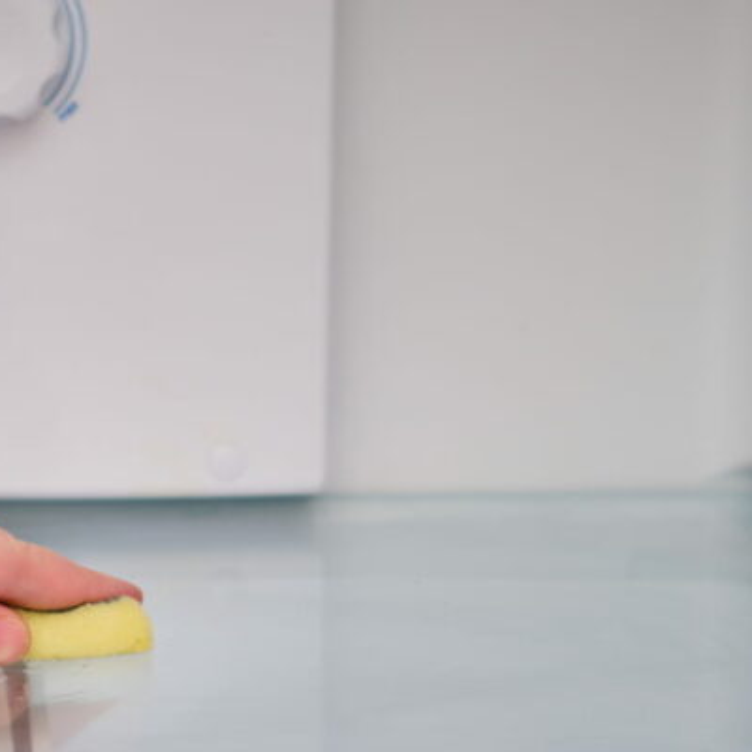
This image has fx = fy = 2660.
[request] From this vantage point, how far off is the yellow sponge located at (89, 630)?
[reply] Roughly 29.0 in.
